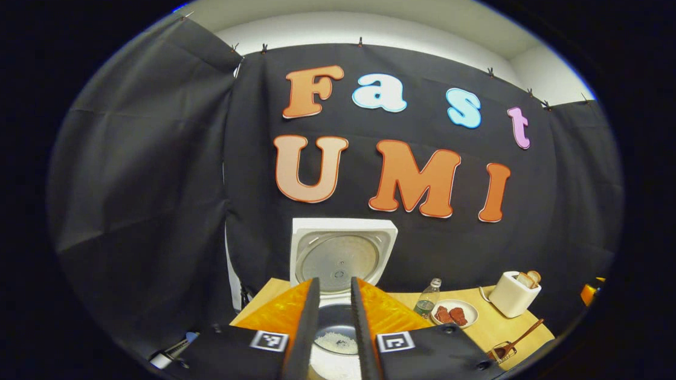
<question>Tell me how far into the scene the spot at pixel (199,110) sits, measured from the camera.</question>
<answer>~61.9 cm</answer>
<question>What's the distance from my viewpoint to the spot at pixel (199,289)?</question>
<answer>~60.4 cm</answer>
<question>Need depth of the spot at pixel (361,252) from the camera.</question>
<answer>~41.0 cm</answer>
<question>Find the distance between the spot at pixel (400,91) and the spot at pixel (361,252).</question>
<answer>~76.5 cm</answer>
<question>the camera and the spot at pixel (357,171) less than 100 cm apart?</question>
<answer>yes</answer>
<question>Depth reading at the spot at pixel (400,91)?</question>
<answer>~72.5 cm</answer>
